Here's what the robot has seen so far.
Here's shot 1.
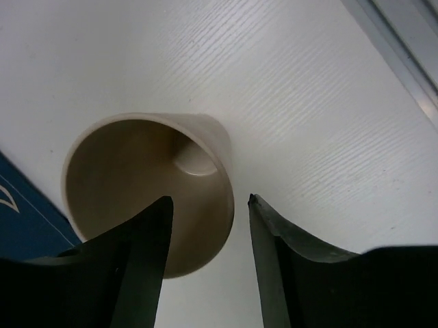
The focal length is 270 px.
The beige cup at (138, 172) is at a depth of 18.8 cm.
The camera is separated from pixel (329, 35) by 21.6 cm.
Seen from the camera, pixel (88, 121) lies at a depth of 25.8 cm.
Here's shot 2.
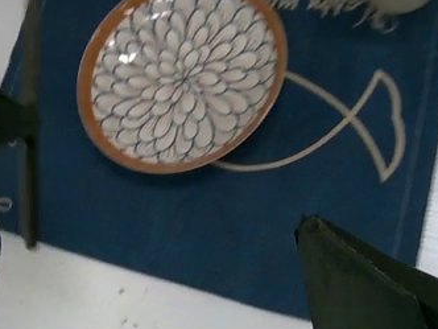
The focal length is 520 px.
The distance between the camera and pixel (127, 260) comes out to 47.7 cm.
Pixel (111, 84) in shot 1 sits 24.6 cm from the camera.
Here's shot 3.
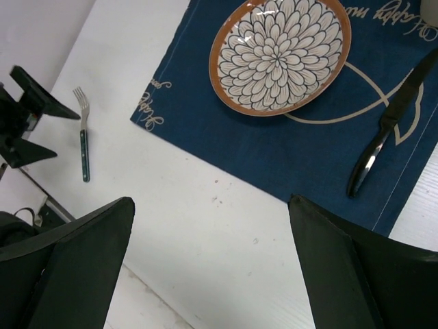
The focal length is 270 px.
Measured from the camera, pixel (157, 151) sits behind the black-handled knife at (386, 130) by 15.6 cm.
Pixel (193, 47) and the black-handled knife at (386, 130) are 34.8 cm apart.
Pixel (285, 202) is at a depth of 37.1 cm.
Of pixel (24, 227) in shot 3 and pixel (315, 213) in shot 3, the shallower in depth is pixel (315, 213) in shot 3.
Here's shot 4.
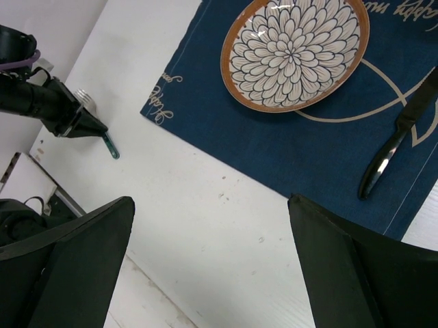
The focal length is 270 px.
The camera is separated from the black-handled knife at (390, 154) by 31.6 cm.
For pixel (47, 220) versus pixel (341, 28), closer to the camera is pixel (341, 28).
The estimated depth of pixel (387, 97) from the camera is 33.4 cm.
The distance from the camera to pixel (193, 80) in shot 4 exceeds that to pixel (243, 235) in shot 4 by 9.7 cm.
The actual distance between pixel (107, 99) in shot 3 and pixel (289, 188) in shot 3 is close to 42.7 cm.
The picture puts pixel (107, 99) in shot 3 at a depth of 57.3 cm.
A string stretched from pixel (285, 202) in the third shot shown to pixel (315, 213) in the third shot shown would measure 26.7 cm.
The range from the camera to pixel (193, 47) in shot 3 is 49.4 cm.
